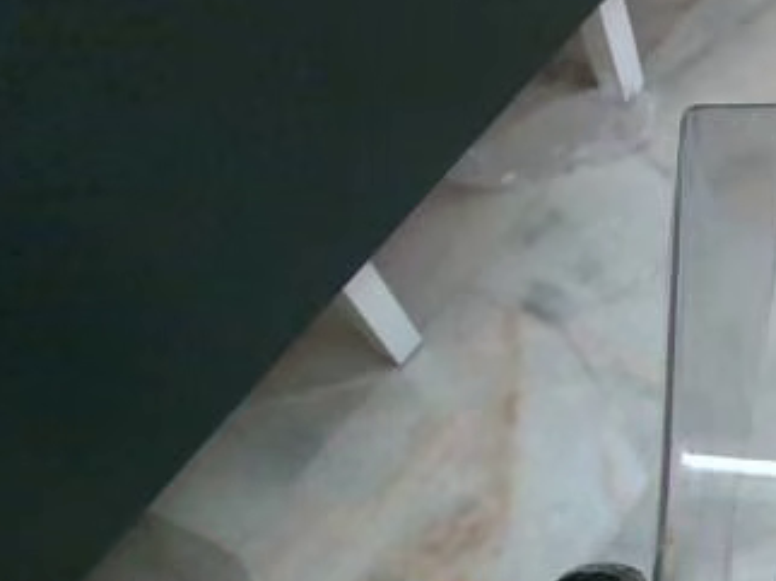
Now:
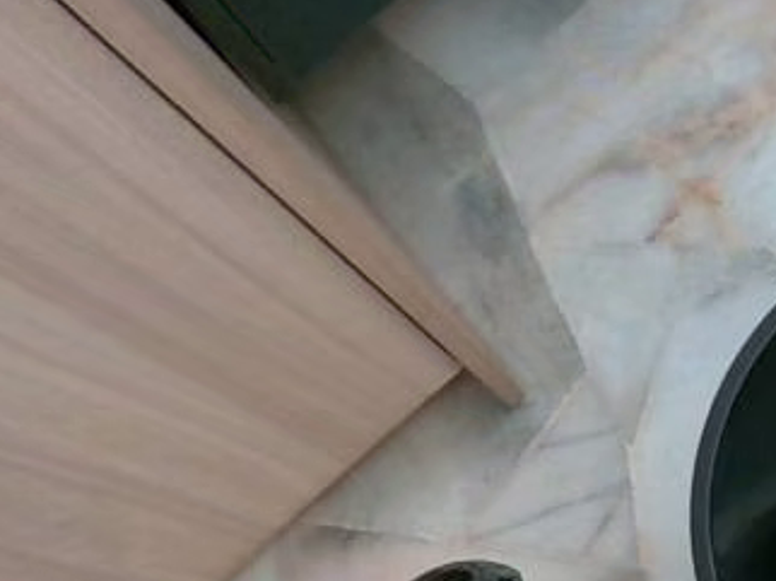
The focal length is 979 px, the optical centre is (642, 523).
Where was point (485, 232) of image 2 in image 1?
out of view
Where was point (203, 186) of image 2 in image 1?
out of view
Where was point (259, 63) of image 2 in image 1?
out of view
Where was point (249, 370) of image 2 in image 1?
out of view
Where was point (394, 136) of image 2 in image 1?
out of view
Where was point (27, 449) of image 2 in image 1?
out of view
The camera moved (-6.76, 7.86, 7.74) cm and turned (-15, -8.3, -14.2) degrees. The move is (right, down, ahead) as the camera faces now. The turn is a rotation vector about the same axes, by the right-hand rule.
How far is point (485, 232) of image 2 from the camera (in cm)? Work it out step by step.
Same point in image 1: out of view, so can't triangulate
Depth ≈ 82.8 cm
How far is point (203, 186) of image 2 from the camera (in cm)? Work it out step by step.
Same point in image 1: out of view, so can't triangulate
Depth ≈ 44.4 cm
